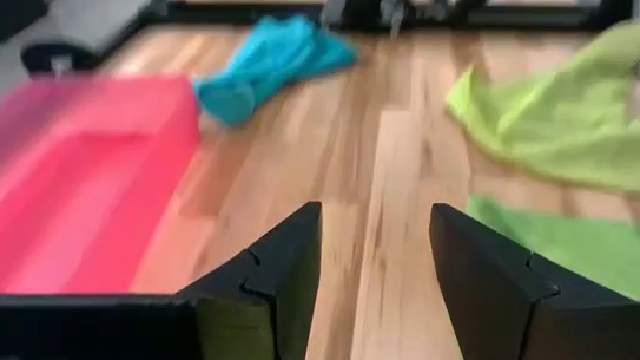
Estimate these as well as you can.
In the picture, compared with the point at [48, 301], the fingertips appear higher.
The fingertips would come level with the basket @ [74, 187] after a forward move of 24 cm.
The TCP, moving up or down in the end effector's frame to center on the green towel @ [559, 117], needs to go 5 cm down.
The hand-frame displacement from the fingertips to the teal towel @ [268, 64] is 11 cm to the left, 0 cm up and 39 cm forward.
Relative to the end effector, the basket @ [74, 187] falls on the left.
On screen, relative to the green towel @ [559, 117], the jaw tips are lower.
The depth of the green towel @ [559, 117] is 42 cm.
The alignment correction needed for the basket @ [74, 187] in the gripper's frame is 28 cm to the left and 10 cm down.
